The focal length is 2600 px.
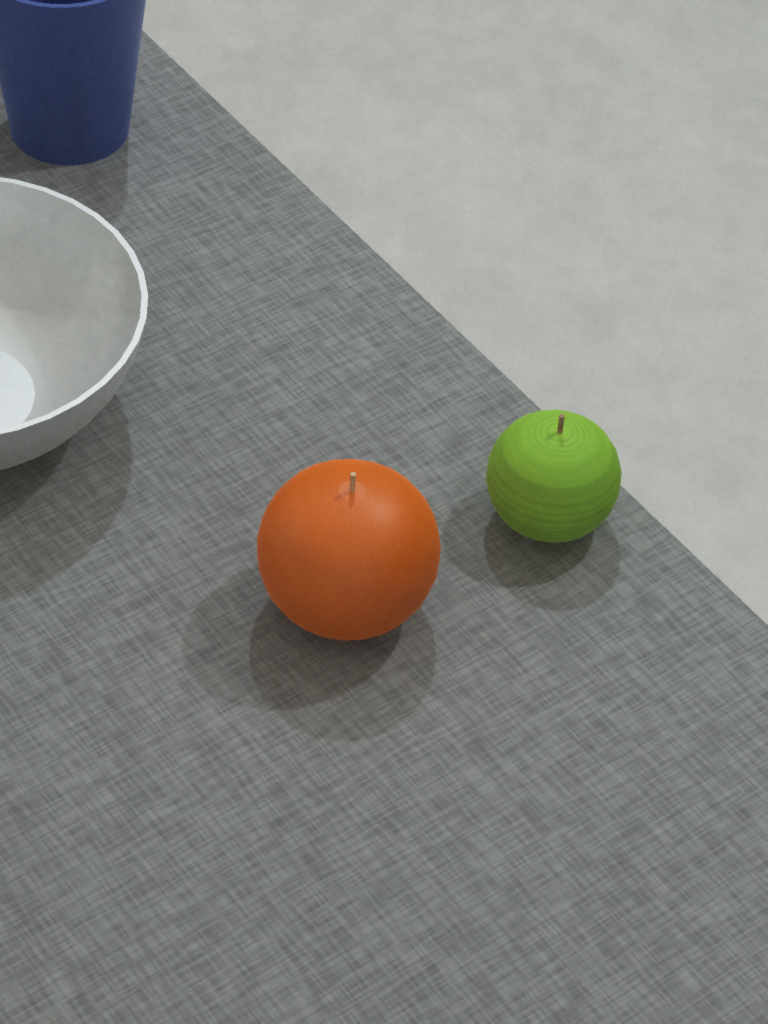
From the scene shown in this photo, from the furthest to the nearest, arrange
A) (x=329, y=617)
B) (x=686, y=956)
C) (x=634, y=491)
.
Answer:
(x=634, y=491) > (x=329, y=617) > (x=686, y=956)

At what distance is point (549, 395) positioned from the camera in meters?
2.29

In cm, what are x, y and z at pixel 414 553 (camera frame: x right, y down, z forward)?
(1.3, 1.8, 111.9)

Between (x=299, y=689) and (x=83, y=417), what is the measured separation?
161mm

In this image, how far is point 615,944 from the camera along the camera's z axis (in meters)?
1.05

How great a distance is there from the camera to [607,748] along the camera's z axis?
1125 millimetres

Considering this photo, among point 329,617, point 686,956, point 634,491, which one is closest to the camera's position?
point 686,956

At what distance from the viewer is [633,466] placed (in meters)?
2.23

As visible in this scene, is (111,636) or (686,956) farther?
(111,636)

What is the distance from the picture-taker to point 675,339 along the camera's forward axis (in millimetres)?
2345

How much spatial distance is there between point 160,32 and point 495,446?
1.53m

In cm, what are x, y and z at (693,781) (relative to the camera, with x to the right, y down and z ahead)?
(13.3, 11.6, 111.5)

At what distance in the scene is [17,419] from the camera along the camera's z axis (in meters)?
1.24

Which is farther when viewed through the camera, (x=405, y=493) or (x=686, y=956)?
(x=405, y=493)

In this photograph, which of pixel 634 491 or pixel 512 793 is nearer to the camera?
pixel 512 793

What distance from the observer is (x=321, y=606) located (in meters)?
1.12

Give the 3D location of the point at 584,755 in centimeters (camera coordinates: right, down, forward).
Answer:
(8.7, 10.5, 112.2)

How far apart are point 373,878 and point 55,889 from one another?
130mm

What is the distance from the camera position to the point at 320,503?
1.12m

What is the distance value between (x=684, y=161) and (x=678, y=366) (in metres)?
0.29

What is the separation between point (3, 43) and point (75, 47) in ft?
0.13

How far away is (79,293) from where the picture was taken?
1.27m

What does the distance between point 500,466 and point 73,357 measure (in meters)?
0.23
